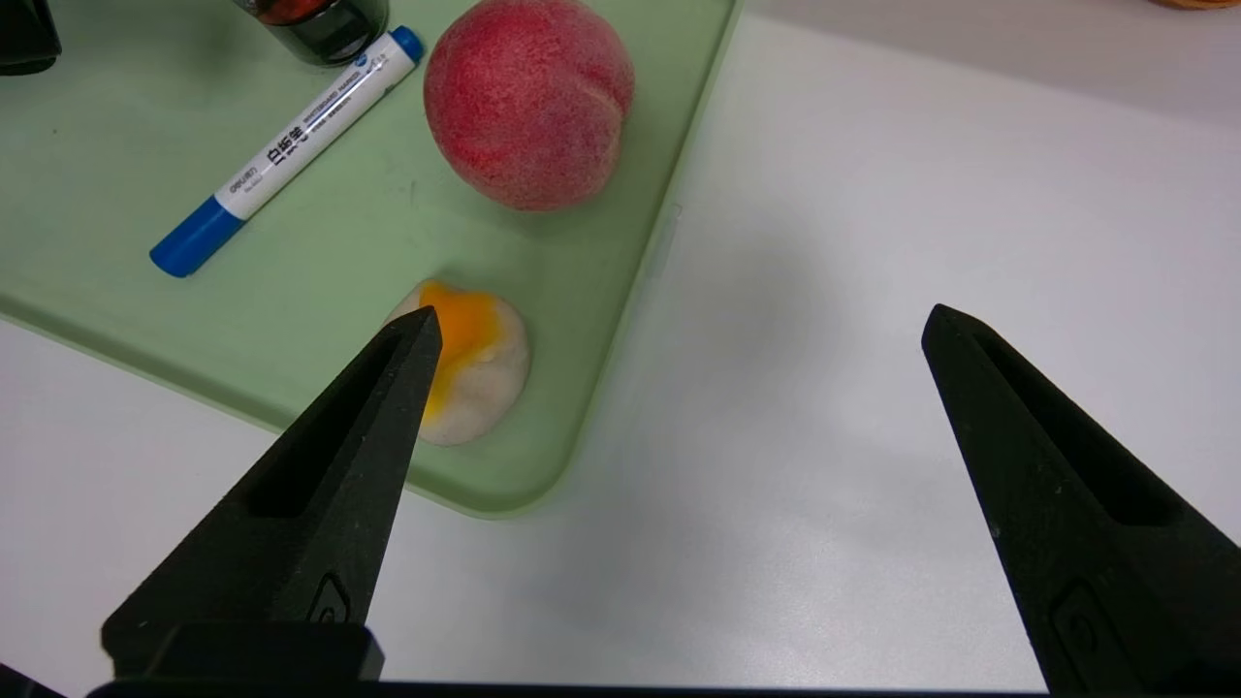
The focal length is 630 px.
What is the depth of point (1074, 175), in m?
0.234
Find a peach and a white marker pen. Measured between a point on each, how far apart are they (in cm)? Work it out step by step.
Peach: pixel (527, 88), depth ≈ 18.8 cm
White marker pen: pixel (390, 56), depth ≈ 25.8 cm
Offset across the image ≈ 8.0 cm
Depth offset = 25.8 − 18.8 = 7.0 cm
Total distance = √(offset across the image² + depth offset²) = √(8.0² + 7.0²) = 10.6 cm
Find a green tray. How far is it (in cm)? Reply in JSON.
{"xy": [170, 90], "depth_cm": 28.8}
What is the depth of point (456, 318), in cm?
21.5
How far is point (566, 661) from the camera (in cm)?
24.0
